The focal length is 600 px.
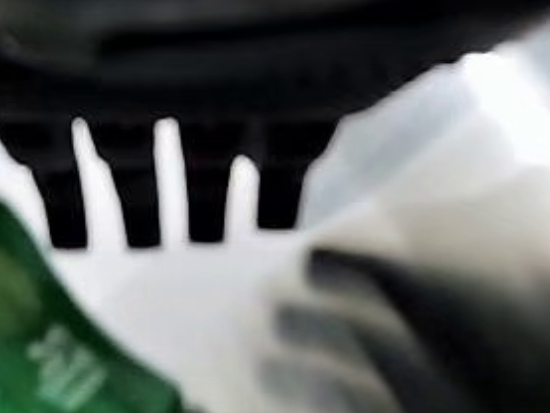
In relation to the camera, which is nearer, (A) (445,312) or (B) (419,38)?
(B) (419,38)

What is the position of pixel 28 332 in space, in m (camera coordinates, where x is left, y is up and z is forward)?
(0.044, -0.023, 0.102)

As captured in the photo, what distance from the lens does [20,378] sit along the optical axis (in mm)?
98

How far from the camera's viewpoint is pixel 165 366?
162mm

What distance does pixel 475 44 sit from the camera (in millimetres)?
66

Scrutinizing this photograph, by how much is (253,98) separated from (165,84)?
0.42 inches

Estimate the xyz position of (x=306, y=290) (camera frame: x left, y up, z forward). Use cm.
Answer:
(-0.8, -2.4, 16.7)

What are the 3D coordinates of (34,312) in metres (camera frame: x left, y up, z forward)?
(0.044, -0.019, 0.103)

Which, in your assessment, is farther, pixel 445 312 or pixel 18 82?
pixel 445 312

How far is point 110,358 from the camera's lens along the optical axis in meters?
0.109

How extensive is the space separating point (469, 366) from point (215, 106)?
11.0cm

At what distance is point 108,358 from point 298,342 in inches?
2.56

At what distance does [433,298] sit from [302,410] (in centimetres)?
4.5

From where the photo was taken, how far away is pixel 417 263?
166mm

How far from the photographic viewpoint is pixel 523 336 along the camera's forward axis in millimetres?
153

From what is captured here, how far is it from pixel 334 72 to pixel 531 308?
0.113 metres

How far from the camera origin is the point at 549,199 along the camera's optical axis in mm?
168

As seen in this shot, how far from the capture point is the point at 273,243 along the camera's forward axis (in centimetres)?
17.4

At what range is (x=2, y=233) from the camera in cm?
10.3
